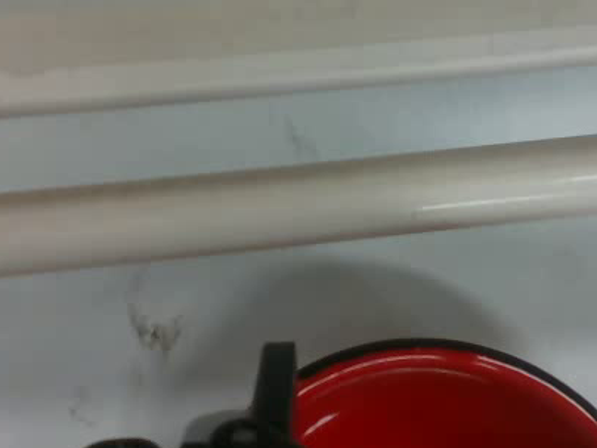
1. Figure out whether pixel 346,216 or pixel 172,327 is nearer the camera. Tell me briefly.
Comparing pixel 172,327 with pixel 346,216, the nearer to the camera is pixel 346,216.
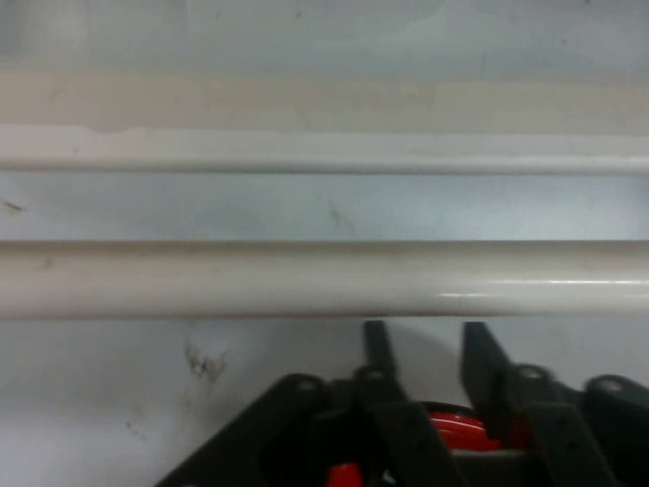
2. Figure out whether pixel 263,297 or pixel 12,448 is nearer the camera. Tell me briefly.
Comparing pixel 12,448 with pixel 263,297, the nearer to the camera is pixel 263,297.
